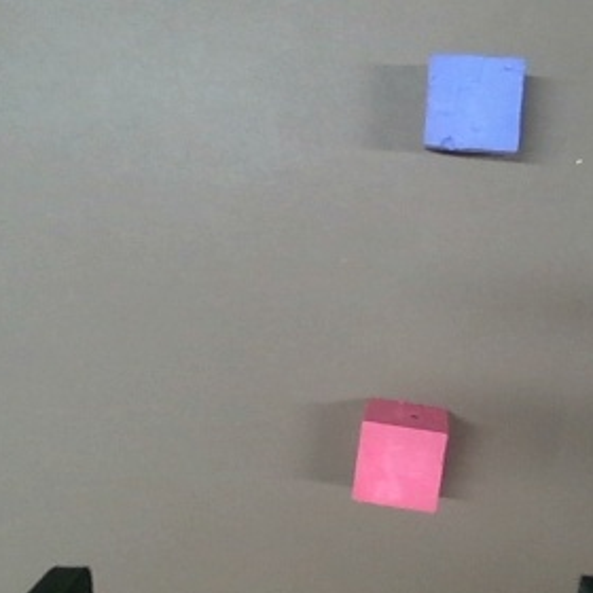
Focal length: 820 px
- What does the small pinkish-red matte foam cube near x=399, y=454 measure across, in cm? Reply in plain English.
- The span of the small pinkish-red matte foam cube near x=399, y=454 from edge to edge is 6.3 cm.
- camera to the small purple-blue matte foam cube near x=475, y=106 distance pls
Answer in cm. Reply in plain English.
- From where the picture was taken, the small purple-blue matte foam cube near x=475, y=106 is about 53.1 cm away.
